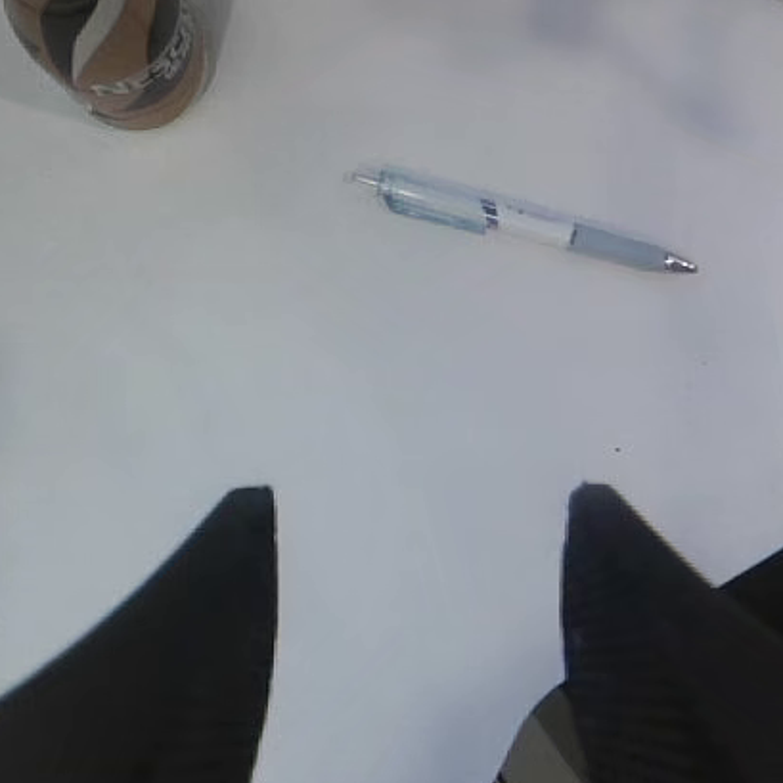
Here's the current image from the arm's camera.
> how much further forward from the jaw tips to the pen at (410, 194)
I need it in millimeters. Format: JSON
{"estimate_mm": 282}
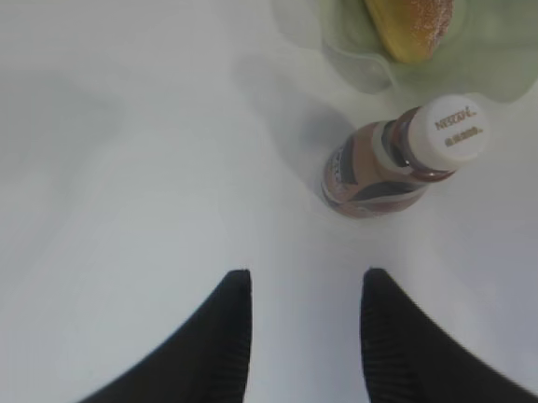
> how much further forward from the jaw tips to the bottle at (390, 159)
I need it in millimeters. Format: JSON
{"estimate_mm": 122}
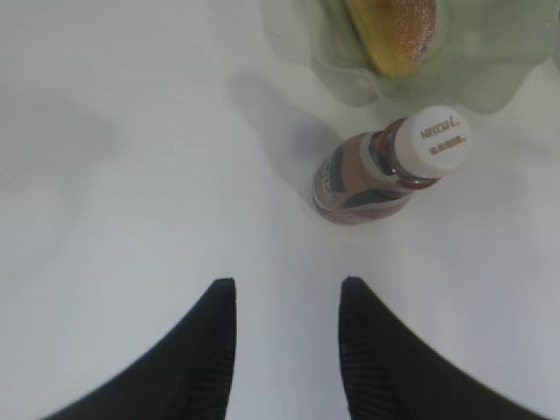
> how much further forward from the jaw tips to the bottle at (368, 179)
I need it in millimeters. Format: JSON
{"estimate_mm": 132}
